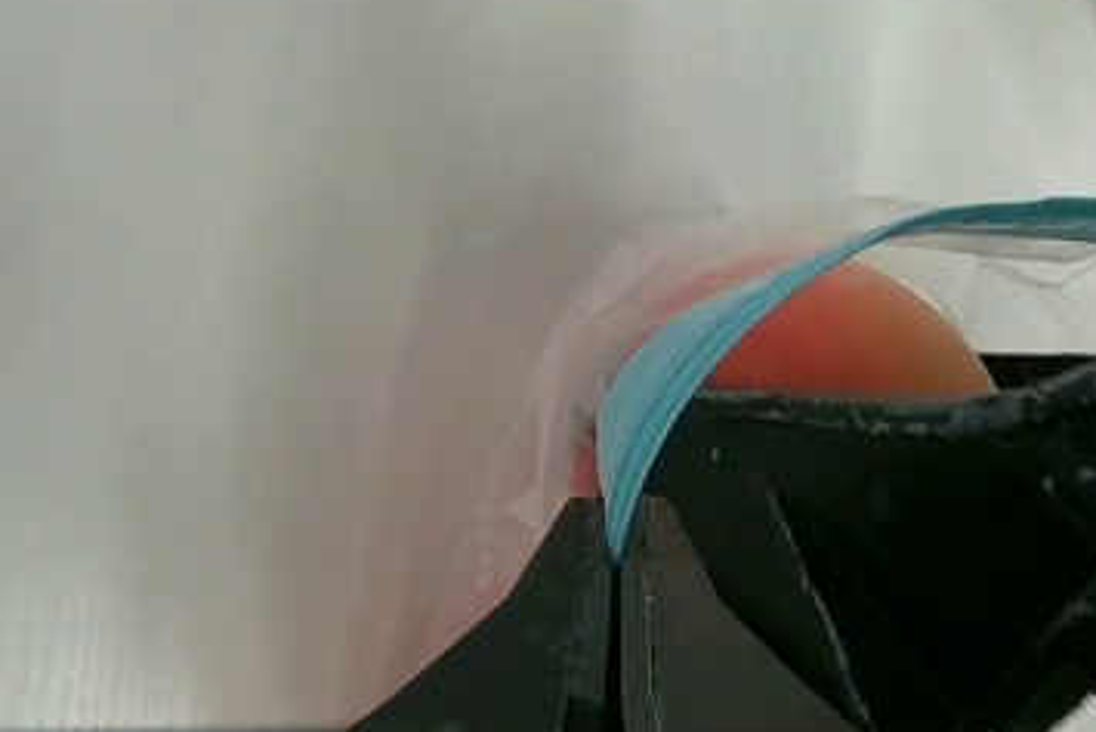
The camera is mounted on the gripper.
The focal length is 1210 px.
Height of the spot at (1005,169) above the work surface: 0.0 cm.
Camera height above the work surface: 21.6 cm.
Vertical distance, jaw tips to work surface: 9.9 cm.
